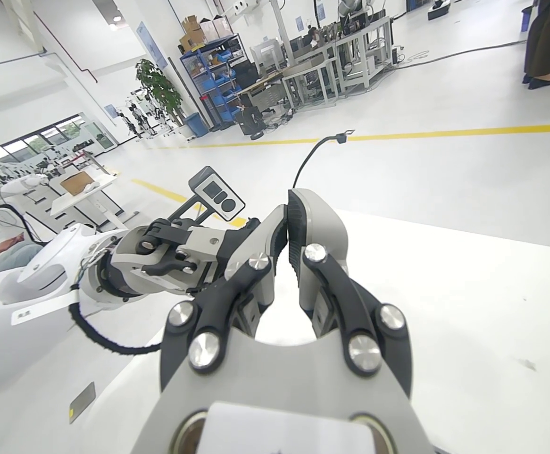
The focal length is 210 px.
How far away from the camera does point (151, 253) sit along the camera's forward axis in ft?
0.566

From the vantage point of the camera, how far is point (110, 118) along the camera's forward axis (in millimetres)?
5473

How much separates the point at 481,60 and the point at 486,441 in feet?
12.804

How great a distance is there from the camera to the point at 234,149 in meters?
3.415

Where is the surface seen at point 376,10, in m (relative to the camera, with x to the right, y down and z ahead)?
(1.679, -3.579, 2.960)

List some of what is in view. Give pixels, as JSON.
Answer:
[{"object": "thin black zip tie", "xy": [306, 157]}]

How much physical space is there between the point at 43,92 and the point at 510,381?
761.7cm

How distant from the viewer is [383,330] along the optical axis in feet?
0.219

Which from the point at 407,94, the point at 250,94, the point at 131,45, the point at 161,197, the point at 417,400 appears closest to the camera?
the point at 417,400

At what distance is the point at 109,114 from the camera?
5.443 m

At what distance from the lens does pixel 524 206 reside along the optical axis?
1.002 m

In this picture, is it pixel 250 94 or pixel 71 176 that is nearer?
pixel 71 176

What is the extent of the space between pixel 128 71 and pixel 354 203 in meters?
6.920

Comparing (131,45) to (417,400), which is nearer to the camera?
(417,400)

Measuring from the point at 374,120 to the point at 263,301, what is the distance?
2.842 meters

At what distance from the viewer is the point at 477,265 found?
310 millimetres

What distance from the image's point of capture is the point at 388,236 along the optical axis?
40.7 centimetres

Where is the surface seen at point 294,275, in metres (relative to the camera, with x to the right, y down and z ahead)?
(0.042, 0.095, 0.443)
